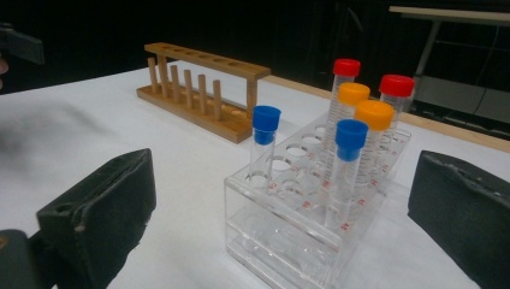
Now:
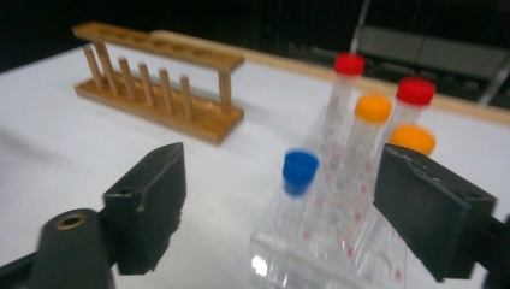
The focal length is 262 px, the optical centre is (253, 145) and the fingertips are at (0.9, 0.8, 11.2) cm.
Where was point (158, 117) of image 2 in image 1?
[193, 116]
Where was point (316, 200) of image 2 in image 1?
[293, 167]
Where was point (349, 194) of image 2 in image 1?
[326, 169]
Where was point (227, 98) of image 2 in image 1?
[253, 104]
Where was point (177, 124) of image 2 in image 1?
[207, 123]
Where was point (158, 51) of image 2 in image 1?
[201, 61]
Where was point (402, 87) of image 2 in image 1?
[384, 80]
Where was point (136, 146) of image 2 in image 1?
[171, 135]
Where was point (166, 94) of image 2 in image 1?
[202, 98]
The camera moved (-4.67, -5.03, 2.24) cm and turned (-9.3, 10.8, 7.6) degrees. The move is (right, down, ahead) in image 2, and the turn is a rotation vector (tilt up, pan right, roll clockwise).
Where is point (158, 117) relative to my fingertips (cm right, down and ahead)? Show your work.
Same point in image 1: (193, 116)
Lens distortion: small
With the camera's turn undone = (193, 116) rotated by (9.3, -10.8, -7.6) degrees = (128, 81)
Disparity in y = 81 - 117 = -36 px
Pixels from centre = 81 - 145 = -64 px
Depth = (focal length · move down - pixels from centre · move ahead) / disparity = (262 · (-5.03) - (-64) · 2.24) / (-36) = (-1317.86 - (-143.36)) / (-36) = -1174.5 / (-36) = 32.6 cm
Right of the camera = (x - centre x) · depth / focal length = (158 - 253) · 32.6 / 262 = -11.8 cm
Down from the camera = (y - centre y) · depth / focal length = (117 - 145) · 32.6 / 262 = -3.5 cm
Offset = (right, down, depth) - fingertips = (-11.8, -3.5, 32.6) - (0.9, 0.8, 11.2) = (-12.7, -4.3, 21.4) cm
Between the fingers? no
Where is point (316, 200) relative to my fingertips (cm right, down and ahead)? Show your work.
Same point in image 1: (293, 167)
Lens distortion: small
With the camera's turn undone = (293, 167) rotated by (9.3, -10.8, -7.6) degrees = (243, 122)
Disparity in y = 122 - 200 = -78 px
Pixels from centre = 122 - 145 = -23 px
Depth = (focal length · move down - pixels from centre · move ahead) / disparity = (262 · (-5.03) - (-23) · 2.24) / (-78) = (-1317.86 - (-51.52)) / (-78) = -1266.34 / (-78) = 16.2 cm
Right of the camera = (x - centre x) · depth / focal length = (316 - 253) · 16.2 / 262 = 3.9 cm
Down from the camera = (y - centre y) · depth / focal length = (200 - 145) · 16.2 / 262 = 3.4 cm
Offset = (right, down, depth) - fingertips = (3.9, 3.4, 16.2) - (0.9, 0.8, 11.2) = (3.0, 2.6, 5.0) cm
Between the fingers? no
